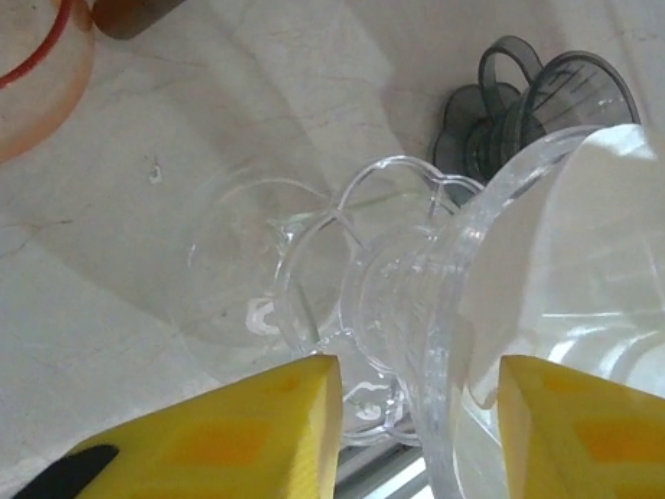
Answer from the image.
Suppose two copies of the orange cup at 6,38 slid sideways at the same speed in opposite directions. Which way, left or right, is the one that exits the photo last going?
right

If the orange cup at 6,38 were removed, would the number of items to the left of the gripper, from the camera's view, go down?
yes

